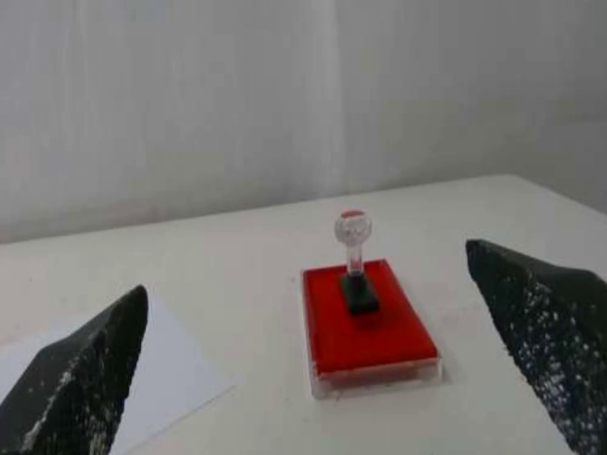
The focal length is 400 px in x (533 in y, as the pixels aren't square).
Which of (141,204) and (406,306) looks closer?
(406,306)

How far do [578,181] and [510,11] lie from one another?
0.229m

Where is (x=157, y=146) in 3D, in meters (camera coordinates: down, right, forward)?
(-0.095, -0.229, 0.601)

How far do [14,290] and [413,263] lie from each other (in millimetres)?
450

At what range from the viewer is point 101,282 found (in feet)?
1.433

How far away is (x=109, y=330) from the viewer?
0.096 metres

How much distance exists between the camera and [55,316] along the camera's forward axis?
0.378 meters

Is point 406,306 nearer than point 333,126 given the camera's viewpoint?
Yes

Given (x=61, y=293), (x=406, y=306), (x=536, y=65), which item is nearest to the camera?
(x=406, y=306)

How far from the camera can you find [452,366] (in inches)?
10.57

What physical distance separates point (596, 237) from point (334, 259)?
257mm

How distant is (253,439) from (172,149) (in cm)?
45.0

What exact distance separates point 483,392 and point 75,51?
2.033 ft

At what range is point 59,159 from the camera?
60.0 centimetres

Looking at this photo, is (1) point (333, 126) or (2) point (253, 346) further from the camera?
(1) point (333, 126)

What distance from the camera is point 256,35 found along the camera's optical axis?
572mm

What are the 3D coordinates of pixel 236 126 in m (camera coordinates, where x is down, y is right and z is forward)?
(-0.117, -0.103, 0.598)

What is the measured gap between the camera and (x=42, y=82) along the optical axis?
0.574 m

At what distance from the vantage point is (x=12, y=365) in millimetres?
316

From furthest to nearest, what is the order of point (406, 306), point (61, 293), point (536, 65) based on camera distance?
point (536, 65) > point (61, 293) > point (406, 306)

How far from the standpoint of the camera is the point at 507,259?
10.7 centimetres

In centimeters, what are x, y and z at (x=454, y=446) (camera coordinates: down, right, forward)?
(8.8, 8.0, 21.6)

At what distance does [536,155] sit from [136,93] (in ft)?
2.039
